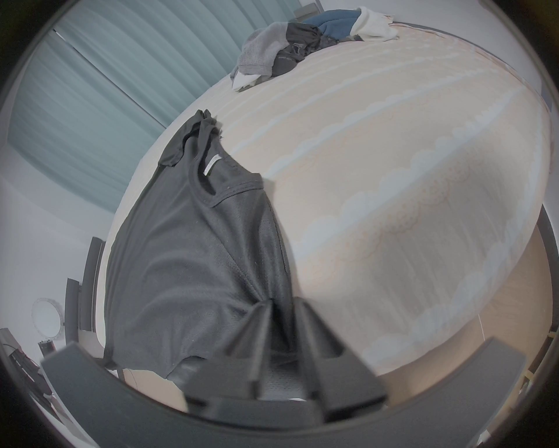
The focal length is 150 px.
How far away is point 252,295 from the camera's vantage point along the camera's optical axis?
0.09 m

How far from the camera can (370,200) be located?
0.273 ft

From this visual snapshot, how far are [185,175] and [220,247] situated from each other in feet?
0.52

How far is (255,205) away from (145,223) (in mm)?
253

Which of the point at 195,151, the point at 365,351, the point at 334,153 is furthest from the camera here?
the point at 195,151

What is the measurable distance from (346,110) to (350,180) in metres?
0.09

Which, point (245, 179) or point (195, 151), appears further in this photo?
point (195, 151)

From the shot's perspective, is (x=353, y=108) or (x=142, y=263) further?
(x=142, y=263)

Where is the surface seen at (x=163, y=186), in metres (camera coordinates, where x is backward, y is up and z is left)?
(-0.242, 0.072, 0.220)

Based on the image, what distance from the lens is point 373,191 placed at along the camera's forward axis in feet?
0.28

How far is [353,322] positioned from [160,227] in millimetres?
239

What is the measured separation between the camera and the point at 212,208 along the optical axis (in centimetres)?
13.1

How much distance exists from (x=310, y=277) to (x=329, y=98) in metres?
0.19

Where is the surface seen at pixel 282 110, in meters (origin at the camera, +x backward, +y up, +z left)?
(-0.172, 0.151, -0.005)

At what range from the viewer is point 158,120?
0.99 meters

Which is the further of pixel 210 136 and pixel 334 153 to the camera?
pixel 210 136

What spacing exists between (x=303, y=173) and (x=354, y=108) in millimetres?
96

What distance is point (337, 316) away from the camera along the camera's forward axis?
0.228 ft

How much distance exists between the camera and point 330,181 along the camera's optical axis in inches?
3.99

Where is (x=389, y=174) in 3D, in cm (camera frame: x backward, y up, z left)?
(-8.2, 3.2, -7.2)

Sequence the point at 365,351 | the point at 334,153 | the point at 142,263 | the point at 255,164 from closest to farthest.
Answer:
the point at 365,351 < the point at 334,153 < the point at 255,164 < the point at 142,263

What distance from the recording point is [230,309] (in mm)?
92

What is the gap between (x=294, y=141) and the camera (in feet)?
0.45
